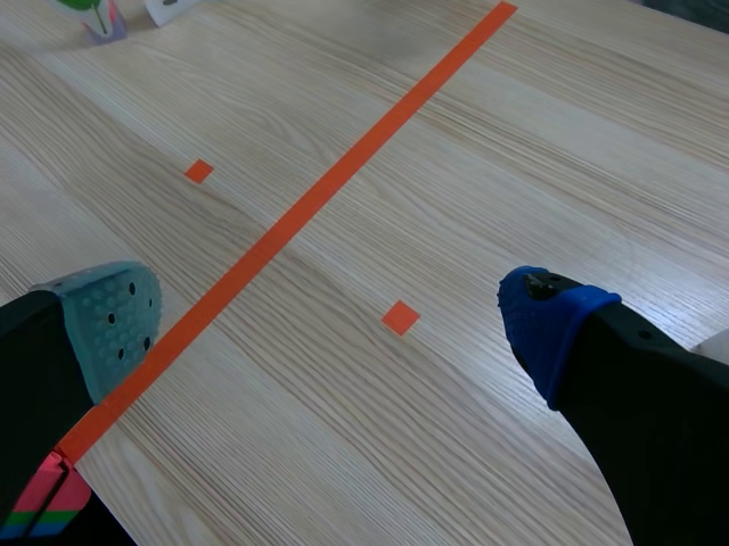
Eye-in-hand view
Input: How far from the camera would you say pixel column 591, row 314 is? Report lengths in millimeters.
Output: Around 86 mm.
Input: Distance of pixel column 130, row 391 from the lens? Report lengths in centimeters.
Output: Its depth is about 30.4 cm.
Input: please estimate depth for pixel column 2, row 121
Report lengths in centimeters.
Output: Estimated at 43.0 cm.
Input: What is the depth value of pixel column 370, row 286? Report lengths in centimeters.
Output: The camera is 32.7 cm from pixel column 370, row 286.
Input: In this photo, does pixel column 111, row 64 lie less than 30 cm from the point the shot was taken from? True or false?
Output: False.
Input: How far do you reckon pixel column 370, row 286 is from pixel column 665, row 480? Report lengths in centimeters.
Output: roughly 26.5 cm
